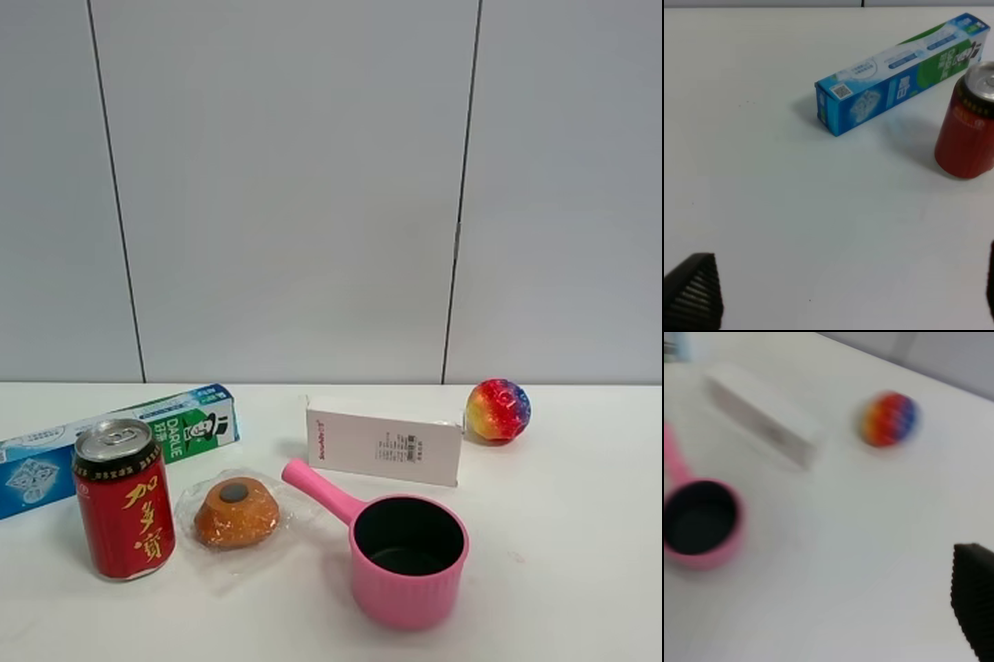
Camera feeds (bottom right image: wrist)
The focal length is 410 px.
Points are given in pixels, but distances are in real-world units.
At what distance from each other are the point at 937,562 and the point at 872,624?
100 mm

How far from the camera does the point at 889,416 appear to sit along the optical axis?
1.536 feet

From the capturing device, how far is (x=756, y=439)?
0.492 m

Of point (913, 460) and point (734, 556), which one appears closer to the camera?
point (734, 556)

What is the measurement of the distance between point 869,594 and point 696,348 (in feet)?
1.286

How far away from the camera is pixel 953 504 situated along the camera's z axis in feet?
1.595

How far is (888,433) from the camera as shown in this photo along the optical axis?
1.562ft

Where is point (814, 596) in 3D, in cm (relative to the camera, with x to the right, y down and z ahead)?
(-1.5, 9.9, 41.0)

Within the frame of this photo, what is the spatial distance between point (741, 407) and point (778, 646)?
0.256 m

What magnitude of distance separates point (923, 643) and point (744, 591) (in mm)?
180

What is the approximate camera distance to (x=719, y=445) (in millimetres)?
482

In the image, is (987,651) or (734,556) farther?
(734,556)

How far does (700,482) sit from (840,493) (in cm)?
15.4

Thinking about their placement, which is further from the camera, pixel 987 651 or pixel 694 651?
pixel 694 651

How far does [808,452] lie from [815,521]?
0.076 meters

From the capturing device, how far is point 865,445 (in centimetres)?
51.1

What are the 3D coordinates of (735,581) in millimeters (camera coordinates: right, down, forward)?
(-93, 84, 407)

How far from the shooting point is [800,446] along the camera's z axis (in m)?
0.451

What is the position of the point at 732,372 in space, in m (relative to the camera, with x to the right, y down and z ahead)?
(-0.107, -0.137, 0.457)

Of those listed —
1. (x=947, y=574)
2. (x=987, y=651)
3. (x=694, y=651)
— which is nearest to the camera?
(x=987, y=651)

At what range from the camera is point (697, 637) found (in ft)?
1.238

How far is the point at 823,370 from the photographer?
0.563 metres

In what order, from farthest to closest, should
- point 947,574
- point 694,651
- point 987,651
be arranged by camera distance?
point 947,574, point 694,651, point 987,651
